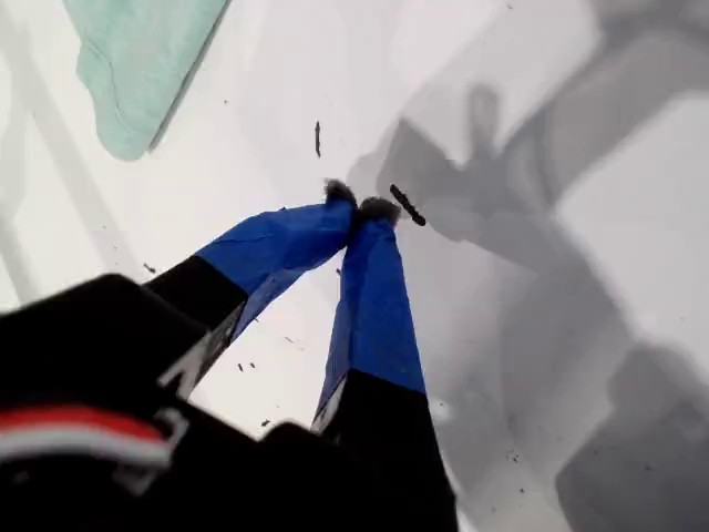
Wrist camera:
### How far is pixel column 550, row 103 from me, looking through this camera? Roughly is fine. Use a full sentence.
The z-distance from the camera to pixel column 550, row 103 is 143 mm.

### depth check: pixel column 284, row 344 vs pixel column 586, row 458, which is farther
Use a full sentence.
Of pixel column 284, row 344 and pixel column 586, row 458, the more remote from the camera is pixel column 284, row 344.

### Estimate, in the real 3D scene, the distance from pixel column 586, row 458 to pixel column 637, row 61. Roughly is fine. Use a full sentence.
Pixel column 637, row 61 lies at a distance from pixel column 586, row 458 of about 110 mm.

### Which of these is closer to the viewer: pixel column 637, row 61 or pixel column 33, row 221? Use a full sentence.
In the comparison between pixel column 637, row 61 and pixel column 33, row 221, the closer to the camera is pixel column 637, row 61.

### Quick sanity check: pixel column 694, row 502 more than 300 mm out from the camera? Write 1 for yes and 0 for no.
0

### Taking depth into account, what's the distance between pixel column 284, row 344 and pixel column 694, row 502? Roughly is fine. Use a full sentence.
The real-world distance between pixel column 284, row 344 and pixel column 694, row 502 is approximately 157 mm.

